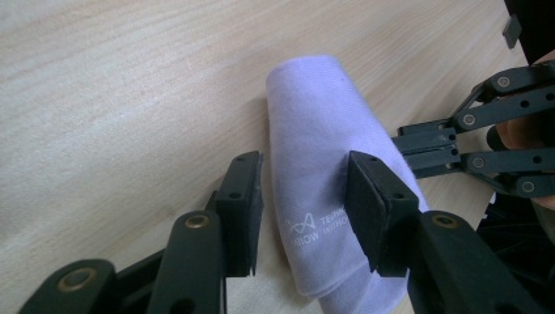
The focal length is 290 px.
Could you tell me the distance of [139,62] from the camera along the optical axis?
10.1 cm

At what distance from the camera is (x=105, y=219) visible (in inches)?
3.56

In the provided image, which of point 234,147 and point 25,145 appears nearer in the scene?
point 25,145

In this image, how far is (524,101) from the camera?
128 mm

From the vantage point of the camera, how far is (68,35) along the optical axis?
91 mm

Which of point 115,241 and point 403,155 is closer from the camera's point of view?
point 115,241

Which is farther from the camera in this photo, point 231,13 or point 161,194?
point 231,13

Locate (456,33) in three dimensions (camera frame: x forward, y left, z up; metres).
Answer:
(0.236, -0.149, 0.104)

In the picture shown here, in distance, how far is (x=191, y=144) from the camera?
0.11m

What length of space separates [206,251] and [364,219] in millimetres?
45

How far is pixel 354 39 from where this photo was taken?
0.17 metres

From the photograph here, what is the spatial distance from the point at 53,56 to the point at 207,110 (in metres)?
0.05

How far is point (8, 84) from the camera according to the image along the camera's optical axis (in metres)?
0.08

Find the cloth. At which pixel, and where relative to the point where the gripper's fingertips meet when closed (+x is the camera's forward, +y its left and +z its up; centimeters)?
(314,131), offset (-2.2, -0.2, 1.6)

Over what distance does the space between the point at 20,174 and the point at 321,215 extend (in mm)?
90

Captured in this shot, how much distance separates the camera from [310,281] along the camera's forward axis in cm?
9.3

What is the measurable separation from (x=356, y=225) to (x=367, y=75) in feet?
0.37

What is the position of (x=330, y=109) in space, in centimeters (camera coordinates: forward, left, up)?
(9.3, -1.7, 1.6)
